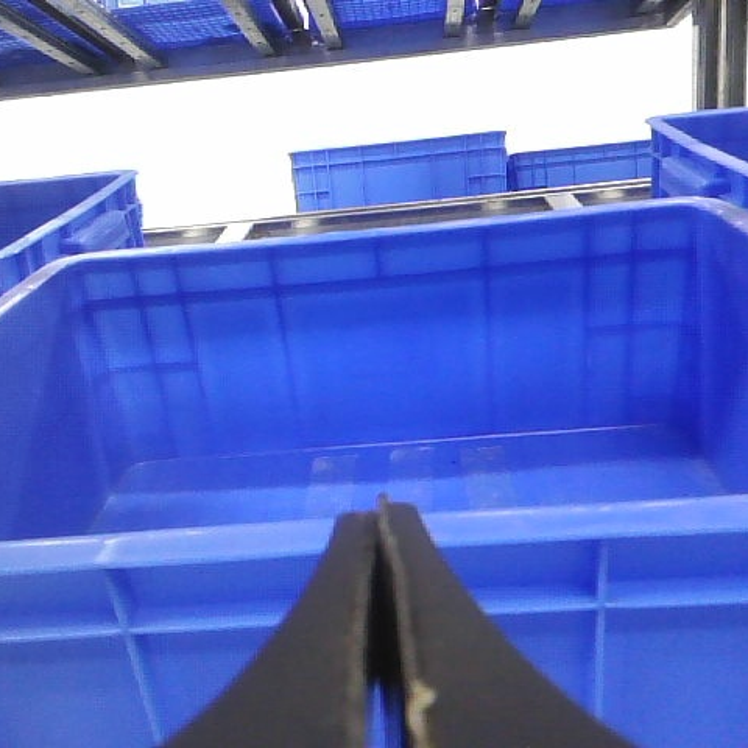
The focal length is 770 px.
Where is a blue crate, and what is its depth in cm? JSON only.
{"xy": [463, 164], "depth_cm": 150.0}
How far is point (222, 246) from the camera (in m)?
0.503
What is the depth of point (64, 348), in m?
0.491
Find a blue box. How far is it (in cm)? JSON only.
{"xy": [611, 398], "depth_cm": 53.4}
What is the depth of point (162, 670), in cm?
23.6
